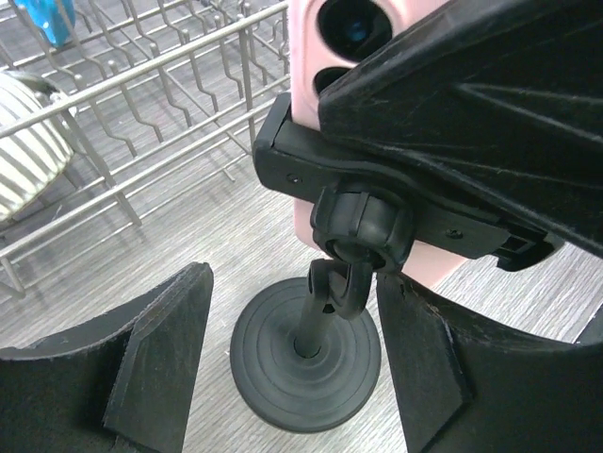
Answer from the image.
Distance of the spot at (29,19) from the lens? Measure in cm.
~38.8 cm

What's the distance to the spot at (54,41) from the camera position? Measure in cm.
~35.3 cm

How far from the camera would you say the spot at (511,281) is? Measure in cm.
~31.8 cm

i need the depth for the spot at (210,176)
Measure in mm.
~353 mm

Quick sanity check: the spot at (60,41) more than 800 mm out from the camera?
no

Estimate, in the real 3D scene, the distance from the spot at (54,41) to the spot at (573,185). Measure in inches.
~17.3 in

